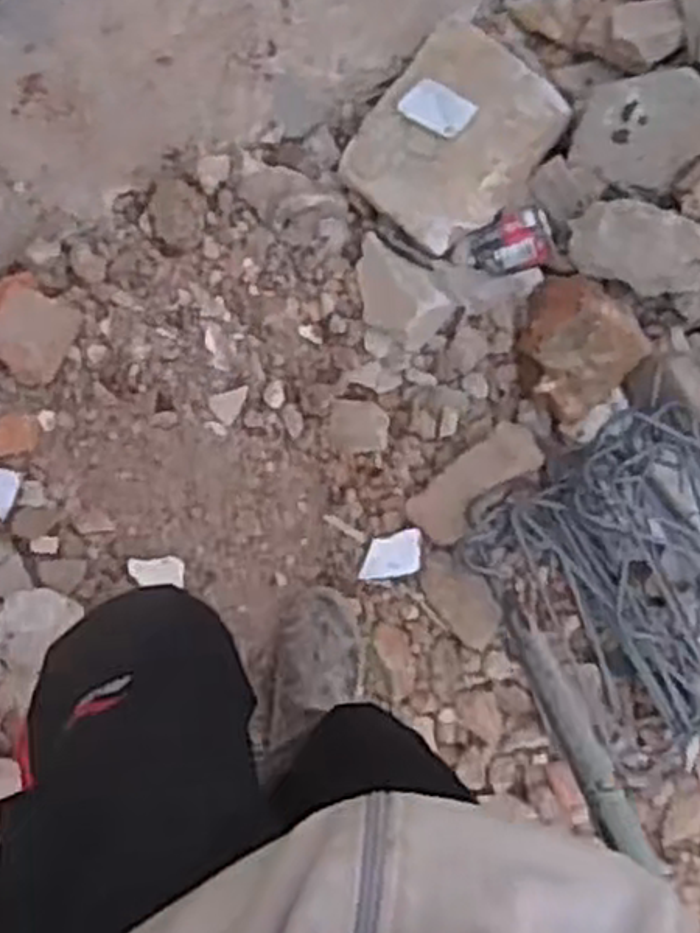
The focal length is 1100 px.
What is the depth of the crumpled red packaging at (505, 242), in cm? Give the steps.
Edges: (468, 245), (553, 245)
Actual size: about 11.0 cm
Apparent size = 553 - 468 = 85 px
Depth = focal length * actual size / apparent size = 1100 * 11.0 / 85 = 142.4 cm
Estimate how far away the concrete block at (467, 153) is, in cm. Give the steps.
Edges: (522, 60), (392, 224)
Actual size: about 26.5 cm
Apparent size = sqrt((522 - 392)^2 + (224 - 60)^2) = 209 px
Depth = focal length * actual size / apparent size = 1100 * 26.5 / 209 = 139.5 cm
